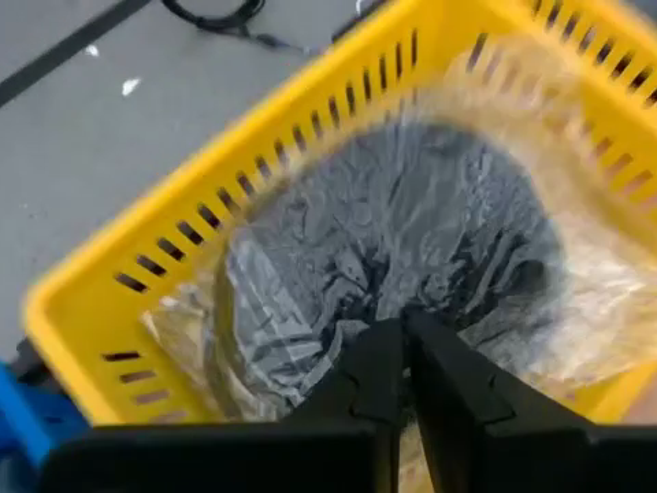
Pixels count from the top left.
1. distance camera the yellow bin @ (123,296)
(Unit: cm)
13
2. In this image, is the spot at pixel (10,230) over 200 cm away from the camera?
Nope.
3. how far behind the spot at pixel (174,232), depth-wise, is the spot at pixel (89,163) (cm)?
101
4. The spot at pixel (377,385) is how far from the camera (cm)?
7
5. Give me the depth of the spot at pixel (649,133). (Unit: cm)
12
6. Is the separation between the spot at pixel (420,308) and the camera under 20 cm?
Yep.
